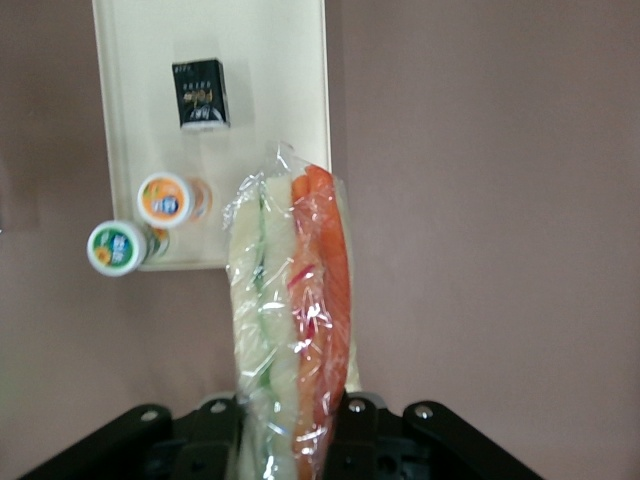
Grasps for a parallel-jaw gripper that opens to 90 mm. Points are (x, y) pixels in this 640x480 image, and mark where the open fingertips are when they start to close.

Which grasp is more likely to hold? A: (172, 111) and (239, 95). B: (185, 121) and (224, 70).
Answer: A

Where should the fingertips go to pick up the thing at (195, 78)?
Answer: [[174, 103], [236, 94]]

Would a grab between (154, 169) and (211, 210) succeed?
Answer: Yes

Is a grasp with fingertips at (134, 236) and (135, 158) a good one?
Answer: No

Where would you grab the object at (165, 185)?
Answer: [[172, 164], [177, 235]]

